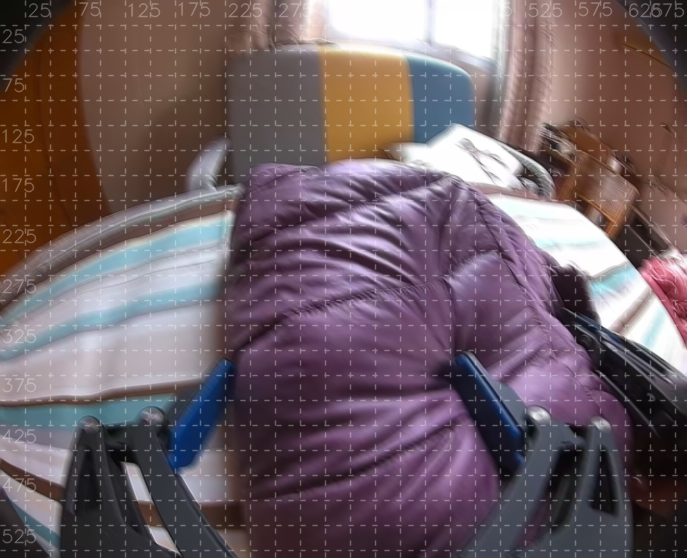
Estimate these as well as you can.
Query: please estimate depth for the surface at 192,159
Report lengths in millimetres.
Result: ~1126 millimeters
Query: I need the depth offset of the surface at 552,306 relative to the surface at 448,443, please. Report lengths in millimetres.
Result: ~70 millimeters
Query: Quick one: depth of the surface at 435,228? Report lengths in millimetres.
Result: ~139 millimeters
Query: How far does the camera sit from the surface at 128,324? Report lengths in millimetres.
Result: ~169 millimeters
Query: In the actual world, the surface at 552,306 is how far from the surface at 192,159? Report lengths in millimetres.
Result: ~1540 millimeters
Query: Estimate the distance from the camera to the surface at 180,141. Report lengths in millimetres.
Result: ~1039 millimeters
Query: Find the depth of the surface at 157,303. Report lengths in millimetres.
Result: ~188 millimeters
